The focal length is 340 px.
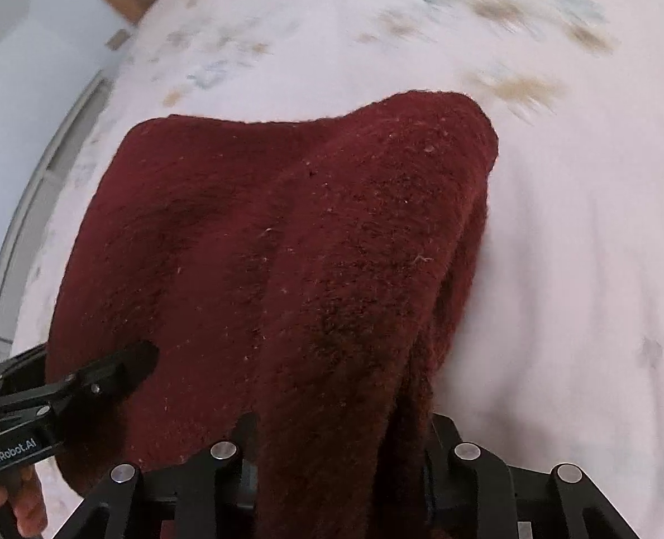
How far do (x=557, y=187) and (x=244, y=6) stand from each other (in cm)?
86.8

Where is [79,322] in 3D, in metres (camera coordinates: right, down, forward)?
(-0.144, 0.027, 0.156)

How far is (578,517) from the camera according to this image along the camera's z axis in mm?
42

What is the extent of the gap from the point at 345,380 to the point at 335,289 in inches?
0.96

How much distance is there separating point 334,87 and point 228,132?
169 mm

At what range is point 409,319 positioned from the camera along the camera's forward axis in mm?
82

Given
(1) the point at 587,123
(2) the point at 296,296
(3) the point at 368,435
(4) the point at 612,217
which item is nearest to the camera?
(3) the point at 368,435

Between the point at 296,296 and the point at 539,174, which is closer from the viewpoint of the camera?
the point at 296,296

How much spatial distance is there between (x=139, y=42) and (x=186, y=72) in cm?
79.7

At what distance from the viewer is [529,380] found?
15.4 centimetres

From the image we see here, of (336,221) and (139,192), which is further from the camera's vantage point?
(139,192)

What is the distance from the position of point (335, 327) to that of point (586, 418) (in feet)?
0.497

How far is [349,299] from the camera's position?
8.9 cm

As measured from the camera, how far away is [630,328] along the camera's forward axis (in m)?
0.134

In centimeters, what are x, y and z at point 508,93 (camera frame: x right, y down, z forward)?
(13.9, -14.5, 22.5)

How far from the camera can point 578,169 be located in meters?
0.178

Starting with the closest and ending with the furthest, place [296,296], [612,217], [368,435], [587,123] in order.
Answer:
1. [368,435]
2. [296,296]
3. [612,217]
4. [587,123]

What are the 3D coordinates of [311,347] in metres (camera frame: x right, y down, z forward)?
(-0.006, 0.021, 0.090)

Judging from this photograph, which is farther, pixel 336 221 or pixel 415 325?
pixel 336 221

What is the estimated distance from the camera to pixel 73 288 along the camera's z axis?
0.167 m

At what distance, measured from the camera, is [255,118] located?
369 mm

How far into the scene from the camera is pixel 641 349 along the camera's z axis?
12.6 centimetres

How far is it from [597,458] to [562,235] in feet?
0.427
